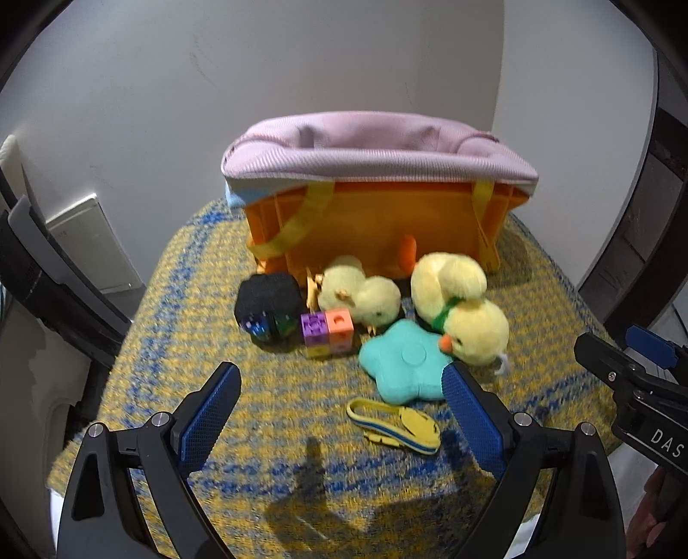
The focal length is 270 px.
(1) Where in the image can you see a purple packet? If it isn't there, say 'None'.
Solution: None
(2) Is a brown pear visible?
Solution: No
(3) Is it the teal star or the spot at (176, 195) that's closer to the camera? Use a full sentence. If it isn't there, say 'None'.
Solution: Between the spot at (176, 195) and the teal star, the nearer to the camera turns out to be the teal star.
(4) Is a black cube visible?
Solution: Yes
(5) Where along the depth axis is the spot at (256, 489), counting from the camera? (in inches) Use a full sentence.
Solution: The depth of the spot at (256, 489) is 5.8 inches.
